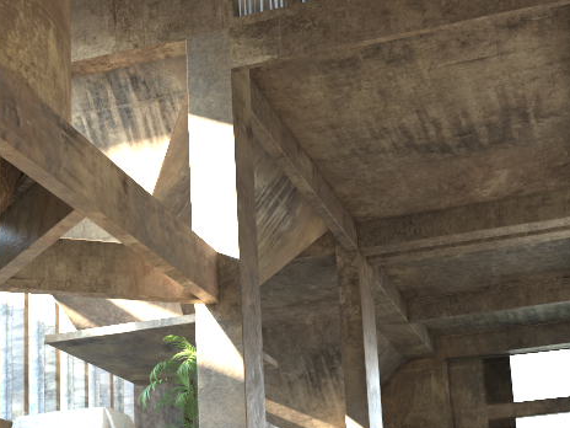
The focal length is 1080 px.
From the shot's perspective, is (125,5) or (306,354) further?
(306,354)

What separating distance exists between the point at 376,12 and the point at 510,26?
2038 millimetres

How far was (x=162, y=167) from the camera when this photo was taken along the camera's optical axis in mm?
15784

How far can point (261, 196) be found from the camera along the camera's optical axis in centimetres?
1838

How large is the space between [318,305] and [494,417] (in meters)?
7.22

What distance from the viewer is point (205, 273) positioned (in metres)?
13.1

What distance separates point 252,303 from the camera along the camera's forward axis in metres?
13.7

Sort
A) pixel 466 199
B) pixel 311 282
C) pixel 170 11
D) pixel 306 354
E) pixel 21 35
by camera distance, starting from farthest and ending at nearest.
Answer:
pixel 306 354 > pixel 311 282 > pixel 466 199 > pixel 170 11 > pixel 21 35

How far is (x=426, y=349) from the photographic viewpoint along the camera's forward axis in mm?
28360

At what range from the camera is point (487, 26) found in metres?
14.9

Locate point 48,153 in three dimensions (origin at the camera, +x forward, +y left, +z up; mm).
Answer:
(9817, 2073, 511)

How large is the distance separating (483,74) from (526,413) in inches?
572

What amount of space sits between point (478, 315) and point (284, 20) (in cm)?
1482

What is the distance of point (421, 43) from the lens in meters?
15.2

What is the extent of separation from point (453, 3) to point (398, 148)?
4666 millimetres

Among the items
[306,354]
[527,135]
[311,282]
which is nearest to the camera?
[527,135]

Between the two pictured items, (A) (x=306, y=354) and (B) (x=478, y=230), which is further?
(A) (x=306, y=354)

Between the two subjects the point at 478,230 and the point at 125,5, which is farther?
the point at 478,230

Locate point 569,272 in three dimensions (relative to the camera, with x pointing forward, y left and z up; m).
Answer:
(24.61, -6.49, -1.31)

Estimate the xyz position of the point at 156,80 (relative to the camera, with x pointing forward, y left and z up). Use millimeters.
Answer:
(15425, 1748, 1777)

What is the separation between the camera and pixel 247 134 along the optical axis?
14660 mm

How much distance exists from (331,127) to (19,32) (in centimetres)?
804

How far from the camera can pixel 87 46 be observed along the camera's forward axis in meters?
15.3
